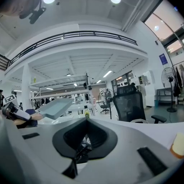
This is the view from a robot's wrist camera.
Q1. I want to know how far pixel (86, 44) is from pixel (98, 42). [metres]
A1. ~0.44 m

Q2. Judging from the image, how far is pixel (43, 48) from pixel (122, 119) (metres)?
A2. ~2.81 m

Q3. Pixel (46, 99) — depth (metres)?
A3. ~1.70 m

